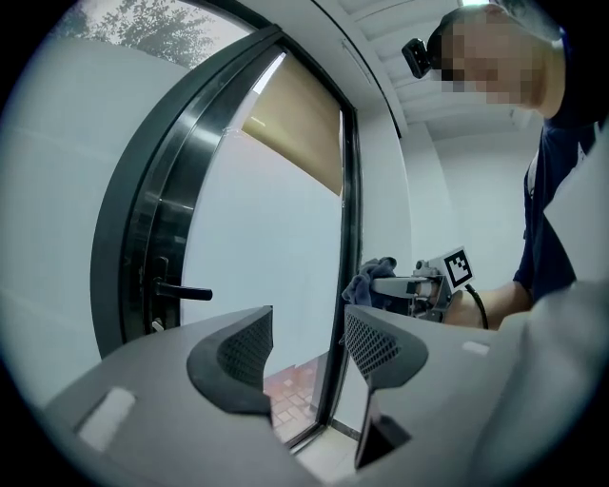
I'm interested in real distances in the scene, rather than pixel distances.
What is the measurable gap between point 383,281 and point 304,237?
380 millimetres

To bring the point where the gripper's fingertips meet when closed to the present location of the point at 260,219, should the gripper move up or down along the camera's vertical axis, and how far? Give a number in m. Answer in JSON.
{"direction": "up", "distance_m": 0.125}

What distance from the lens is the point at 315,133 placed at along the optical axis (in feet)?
2.021

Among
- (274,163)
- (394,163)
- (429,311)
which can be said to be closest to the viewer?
(429,311)

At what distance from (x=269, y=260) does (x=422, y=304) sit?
40.5 cm

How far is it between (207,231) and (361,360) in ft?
1.262

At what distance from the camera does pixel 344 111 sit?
934 millimetres

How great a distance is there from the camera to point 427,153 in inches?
40.99

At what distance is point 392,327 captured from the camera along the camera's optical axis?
0.054 metres

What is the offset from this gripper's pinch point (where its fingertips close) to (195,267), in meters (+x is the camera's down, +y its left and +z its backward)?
(0.007, 0.270, -0.182)

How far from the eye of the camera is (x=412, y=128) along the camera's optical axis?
3.755 ft

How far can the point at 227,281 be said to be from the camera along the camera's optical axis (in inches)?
13.72

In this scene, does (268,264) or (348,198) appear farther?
(348,198)

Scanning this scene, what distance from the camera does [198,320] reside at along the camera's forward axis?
283mm

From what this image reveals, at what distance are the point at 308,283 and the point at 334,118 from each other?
40.94 inches

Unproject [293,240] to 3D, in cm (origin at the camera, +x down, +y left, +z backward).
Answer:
(-0.8, 4.4, -52.2)

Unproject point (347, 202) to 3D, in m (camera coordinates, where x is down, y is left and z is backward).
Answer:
(-0.242, -0.253, -0.823)

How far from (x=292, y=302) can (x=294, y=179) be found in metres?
0.471

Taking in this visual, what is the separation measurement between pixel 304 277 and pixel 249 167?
431 millimetres

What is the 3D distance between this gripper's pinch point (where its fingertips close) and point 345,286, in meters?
0.713

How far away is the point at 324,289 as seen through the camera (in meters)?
0.643

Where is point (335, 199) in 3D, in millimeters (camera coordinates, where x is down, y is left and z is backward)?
(-230, -158, -736)

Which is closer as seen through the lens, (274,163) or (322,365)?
(274,163)

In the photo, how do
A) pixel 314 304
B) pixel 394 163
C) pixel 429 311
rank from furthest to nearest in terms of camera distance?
pixel 394 163
pixel 314 304
pixel 429 311

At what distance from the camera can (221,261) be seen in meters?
0.339

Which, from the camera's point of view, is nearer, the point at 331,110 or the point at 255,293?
the point at 255,293

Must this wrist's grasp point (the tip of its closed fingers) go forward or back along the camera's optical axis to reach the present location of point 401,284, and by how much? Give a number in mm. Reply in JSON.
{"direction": "forward", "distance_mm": 95}
